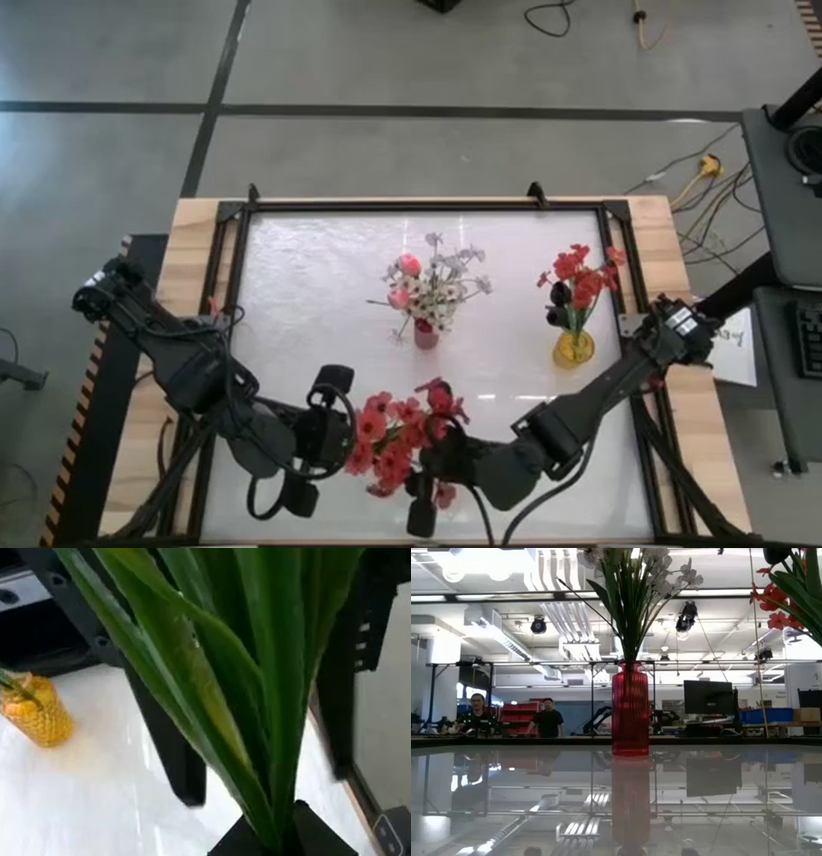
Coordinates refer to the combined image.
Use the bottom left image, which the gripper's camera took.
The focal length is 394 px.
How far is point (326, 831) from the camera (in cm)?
8.6
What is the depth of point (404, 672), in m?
1.605
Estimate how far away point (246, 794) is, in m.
0.090
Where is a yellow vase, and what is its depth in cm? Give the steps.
Position in the image: (35, 711)
Endpoints: (13, 723), (59, 697)
Size in the image = √((59 - 13)² + (723 - 697)²) = 53 px
Actual size ≈ 6.6 cm
Depth = focal length × actual size / size in the image = 394 × 6.6 / 53 = 49.1 cm
